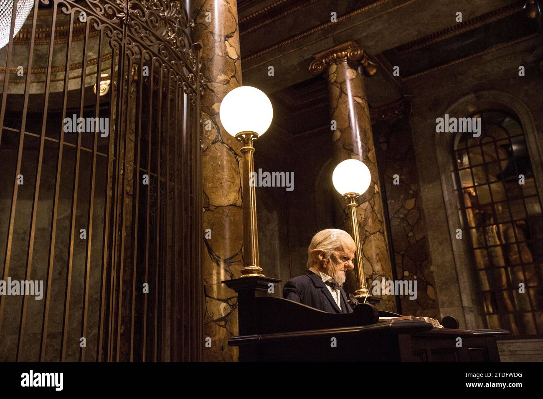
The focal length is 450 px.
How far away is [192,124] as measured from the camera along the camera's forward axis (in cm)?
363

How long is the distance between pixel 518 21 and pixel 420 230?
459cm

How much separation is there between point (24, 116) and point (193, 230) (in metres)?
1.43

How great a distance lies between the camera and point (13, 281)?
788 cm

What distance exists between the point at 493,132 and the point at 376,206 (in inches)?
176

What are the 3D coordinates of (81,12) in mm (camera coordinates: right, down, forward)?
(-1189, -1171, 2812)

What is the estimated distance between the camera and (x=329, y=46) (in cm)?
802

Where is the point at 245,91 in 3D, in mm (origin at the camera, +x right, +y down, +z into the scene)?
(-174, -733, 3053)

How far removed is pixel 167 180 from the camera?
10.3 feet

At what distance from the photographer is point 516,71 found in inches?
372

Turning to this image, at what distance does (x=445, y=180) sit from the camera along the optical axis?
9.82m

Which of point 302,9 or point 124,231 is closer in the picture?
point 124,231

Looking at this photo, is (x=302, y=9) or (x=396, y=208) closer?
(x=302, y=9)

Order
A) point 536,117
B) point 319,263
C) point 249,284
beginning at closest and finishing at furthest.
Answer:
point 249,284, point 319,263, point 536,117

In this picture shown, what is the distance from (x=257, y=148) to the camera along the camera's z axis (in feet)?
38.0

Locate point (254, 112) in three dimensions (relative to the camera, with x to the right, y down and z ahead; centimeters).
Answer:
(-11, -59, 303)

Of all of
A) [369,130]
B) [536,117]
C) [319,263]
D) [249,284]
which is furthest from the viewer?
[536,117]

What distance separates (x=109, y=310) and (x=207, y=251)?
1.06m

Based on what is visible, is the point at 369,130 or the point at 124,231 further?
the point at 369,130

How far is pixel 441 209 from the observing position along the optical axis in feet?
31.8

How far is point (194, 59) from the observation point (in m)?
3.79

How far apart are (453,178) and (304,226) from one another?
3.96 metres

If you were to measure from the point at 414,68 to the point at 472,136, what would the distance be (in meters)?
2.01
